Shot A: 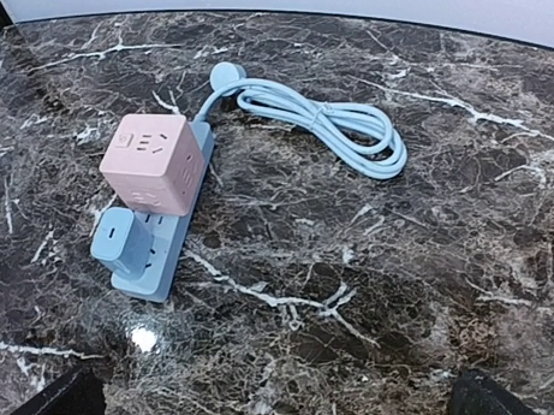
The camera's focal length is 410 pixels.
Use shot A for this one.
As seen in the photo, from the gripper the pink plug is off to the left.
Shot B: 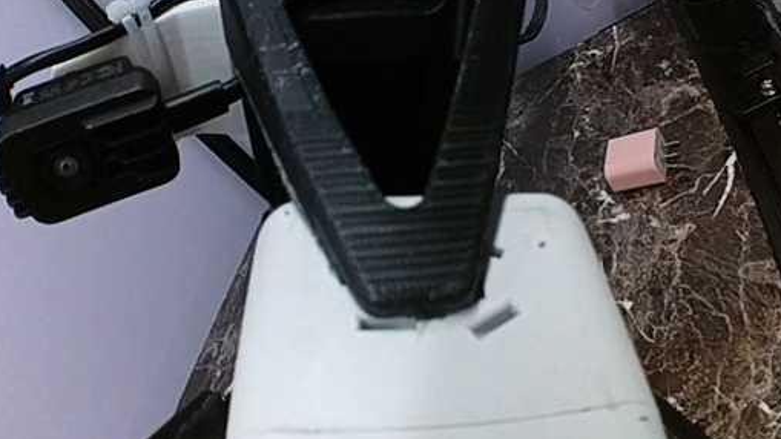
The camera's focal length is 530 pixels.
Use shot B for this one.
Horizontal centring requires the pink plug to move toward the left.
